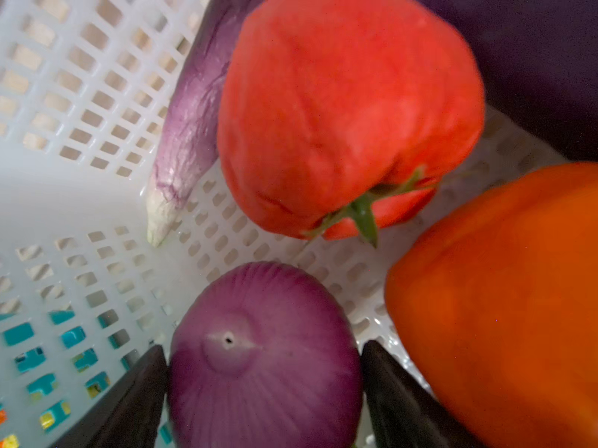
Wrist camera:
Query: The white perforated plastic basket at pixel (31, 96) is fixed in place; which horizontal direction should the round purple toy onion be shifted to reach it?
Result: left
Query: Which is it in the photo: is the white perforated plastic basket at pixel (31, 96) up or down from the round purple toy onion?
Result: up
